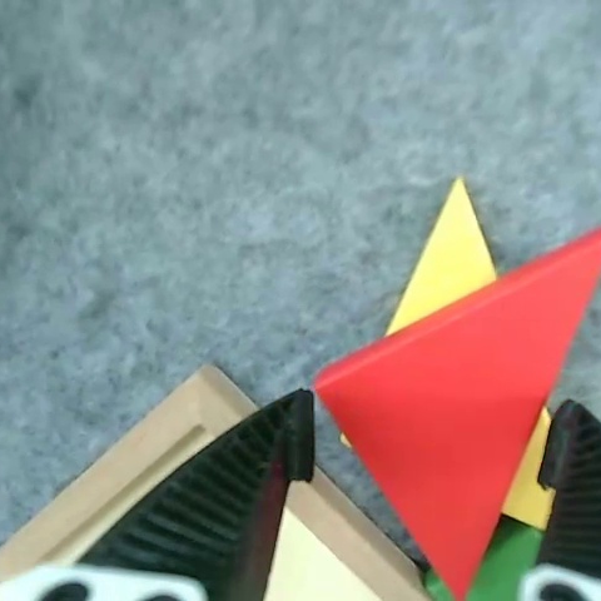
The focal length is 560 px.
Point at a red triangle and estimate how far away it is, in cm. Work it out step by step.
Position in the image: (437, 403)
Opposite edges: (370, 345), (536, 415)
Apparent size = sqrt((536 - 370)^2 + (415 - 345)^2) = 180 px
Real size ≈ 3.8 cm
Distance from the camera = focal length * real size / apparent size = 560 * 3.8 / 180 = 11.8 cm
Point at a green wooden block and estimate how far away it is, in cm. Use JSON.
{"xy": [512, 551], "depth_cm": 14.2}
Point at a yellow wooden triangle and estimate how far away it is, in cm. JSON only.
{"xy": [453, 268], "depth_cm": 12.3}
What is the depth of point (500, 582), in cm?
14.5
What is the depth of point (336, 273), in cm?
13.4
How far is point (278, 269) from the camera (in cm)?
13.6
